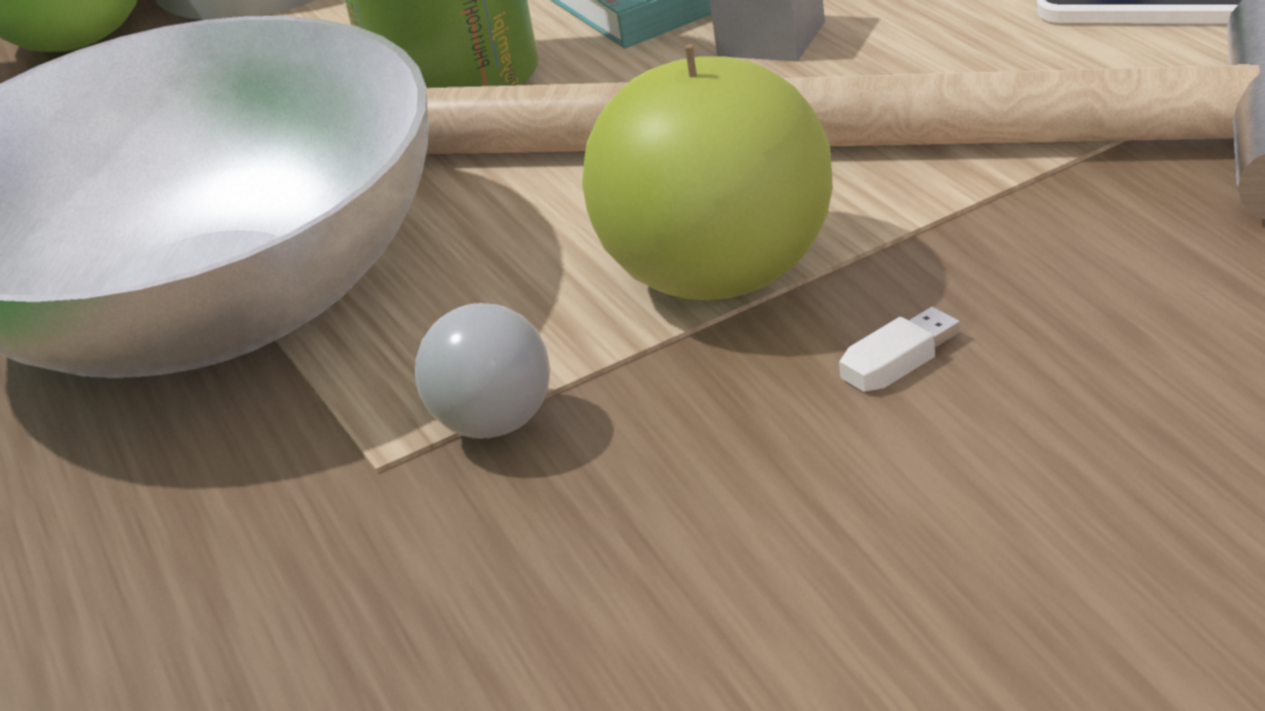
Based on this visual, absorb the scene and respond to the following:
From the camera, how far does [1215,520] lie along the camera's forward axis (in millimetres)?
519

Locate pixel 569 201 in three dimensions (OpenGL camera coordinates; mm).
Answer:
(-22, 55, -698)

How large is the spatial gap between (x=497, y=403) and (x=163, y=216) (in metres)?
0.210

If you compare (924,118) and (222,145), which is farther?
(222,145)

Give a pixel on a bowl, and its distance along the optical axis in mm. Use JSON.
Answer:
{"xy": [199, 190], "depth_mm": 722}

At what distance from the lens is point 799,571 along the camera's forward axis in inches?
20.71

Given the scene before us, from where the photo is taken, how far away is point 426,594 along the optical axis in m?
0.540

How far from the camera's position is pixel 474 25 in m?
0.737

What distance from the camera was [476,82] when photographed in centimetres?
74.9

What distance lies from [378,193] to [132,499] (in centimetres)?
12.0

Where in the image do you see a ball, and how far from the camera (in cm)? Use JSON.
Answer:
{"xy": [482, 370], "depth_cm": 56.5}

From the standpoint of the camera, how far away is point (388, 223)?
0.621m

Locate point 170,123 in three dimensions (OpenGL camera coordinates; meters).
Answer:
(-0.172, 0.086, -0.727)

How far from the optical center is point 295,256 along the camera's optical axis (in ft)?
1.926

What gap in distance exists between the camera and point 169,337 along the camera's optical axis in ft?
1.928

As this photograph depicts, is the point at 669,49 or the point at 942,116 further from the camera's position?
the point at 669,49

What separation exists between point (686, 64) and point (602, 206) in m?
0.053

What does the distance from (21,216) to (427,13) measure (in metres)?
0.165

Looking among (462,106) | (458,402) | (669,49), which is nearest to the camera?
(458,402)
